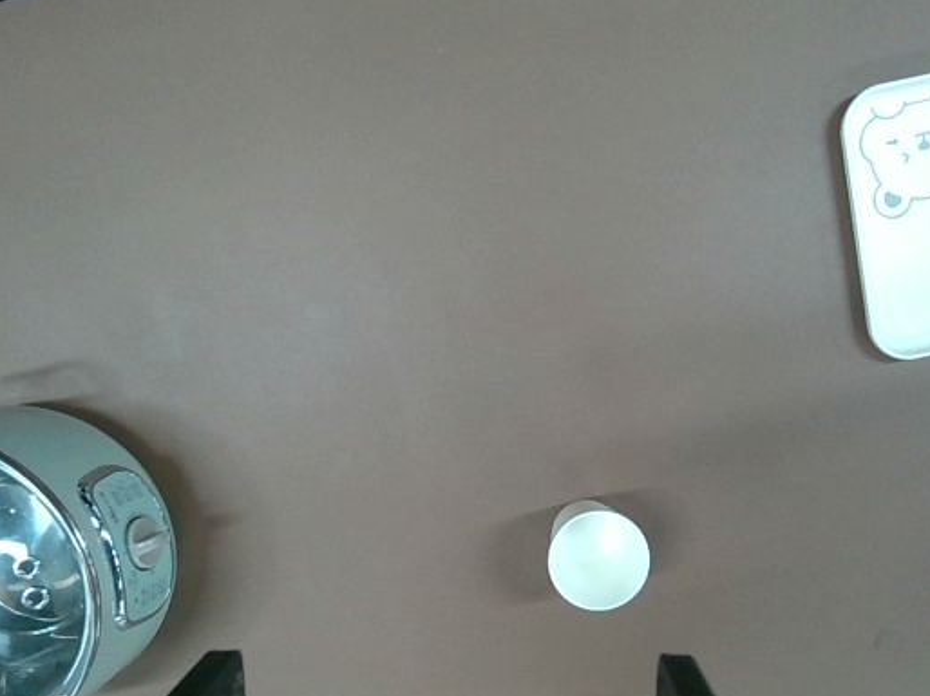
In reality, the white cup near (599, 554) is 7.5 cm wide.
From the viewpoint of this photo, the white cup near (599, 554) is 52.5 cm away.
